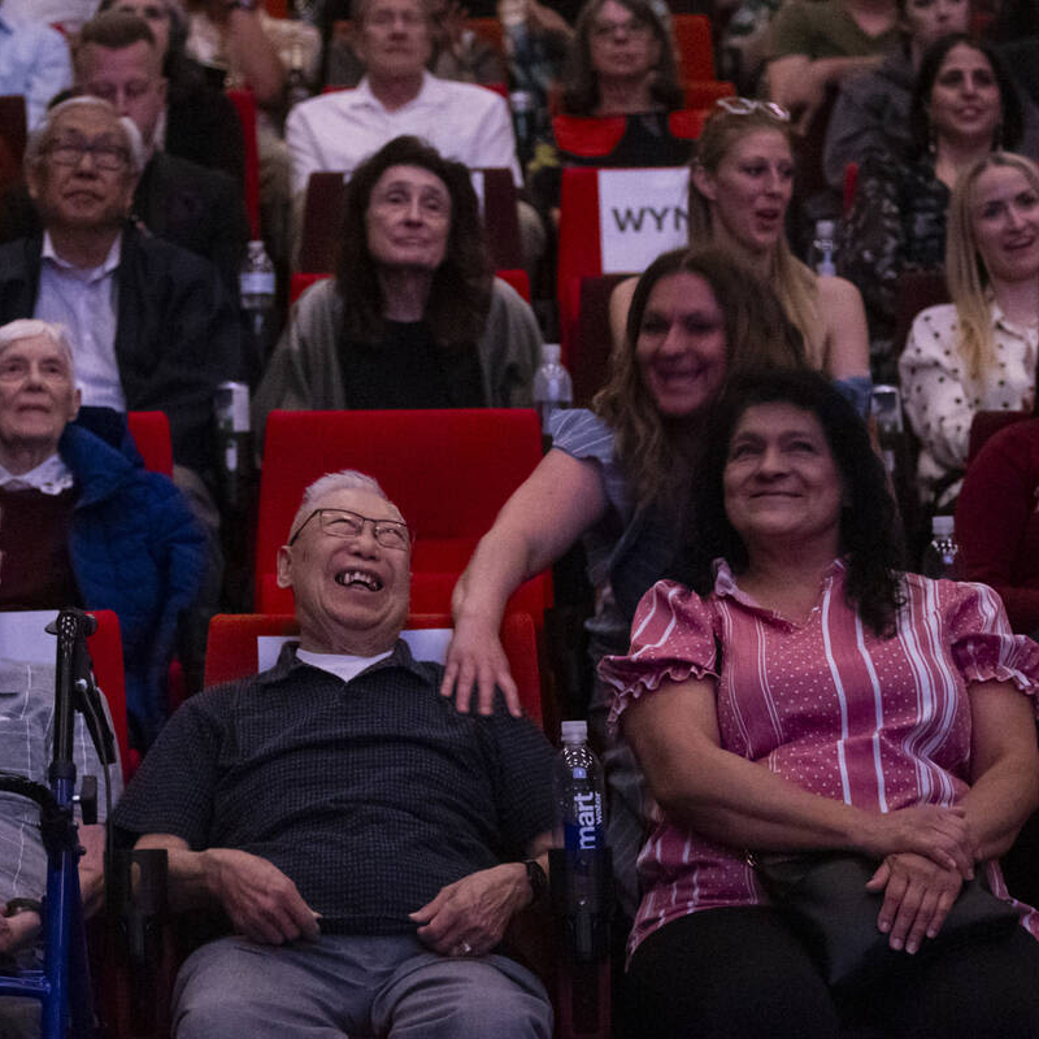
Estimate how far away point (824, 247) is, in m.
10.022
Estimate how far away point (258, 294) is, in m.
9.612
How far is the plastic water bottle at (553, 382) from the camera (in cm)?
839.0
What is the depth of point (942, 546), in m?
7.105
